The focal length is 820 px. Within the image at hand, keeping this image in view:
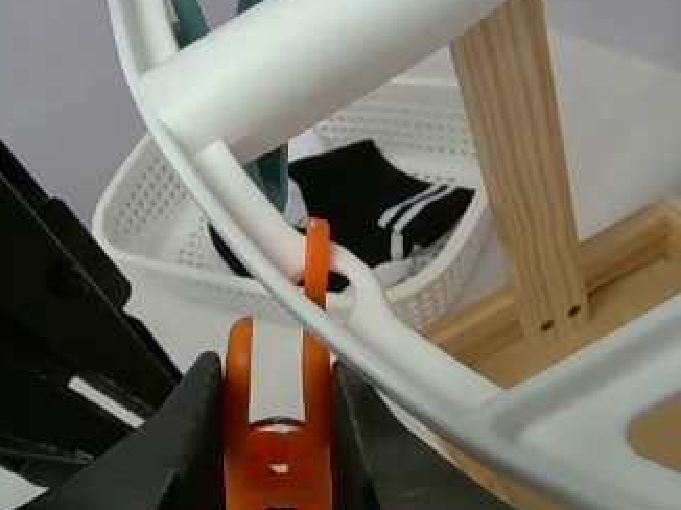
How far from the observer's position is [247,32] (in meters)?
0.148

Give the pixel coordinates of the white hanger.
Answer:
(301, 40)

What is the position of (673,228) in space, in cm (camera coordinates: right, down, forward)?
(23.8, -1.8, 60.0)

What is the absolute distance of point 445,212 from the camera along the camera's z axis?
0.692m

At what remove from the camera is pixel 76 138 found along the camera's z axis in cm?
81.2

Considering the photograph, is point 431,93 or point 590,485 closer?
point 590,485

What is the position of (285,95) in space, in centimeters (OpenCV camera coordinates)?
(-1.0, -2.8, 14.6)

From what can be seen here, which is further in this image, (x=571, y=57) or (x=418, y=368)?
(x=571, y=57)

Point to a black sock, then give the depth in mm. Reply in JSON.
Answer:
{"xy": [389, 207], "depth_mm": 716}

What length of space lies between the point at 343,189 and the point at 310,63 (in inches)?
23.64

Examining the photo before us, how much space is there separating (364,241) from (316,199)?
75 mm

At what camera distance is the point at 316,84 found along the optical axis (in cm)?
14.8

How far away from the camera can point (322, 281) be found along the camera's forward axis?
124 millimetres

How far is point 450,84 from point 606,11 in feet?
0.592

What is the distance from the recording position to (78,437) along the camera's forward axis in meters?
0.174

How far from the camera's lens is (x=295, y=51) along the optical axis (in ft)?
0.477

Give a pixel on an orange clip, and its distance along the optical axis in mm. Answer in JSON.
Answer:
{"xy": [276, 469], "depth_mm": 138}

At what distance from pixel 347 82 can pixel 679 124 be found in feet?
2.089

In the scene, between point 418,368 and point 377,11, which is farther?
point 377,11

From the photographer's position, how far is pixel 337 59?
0.481 feet
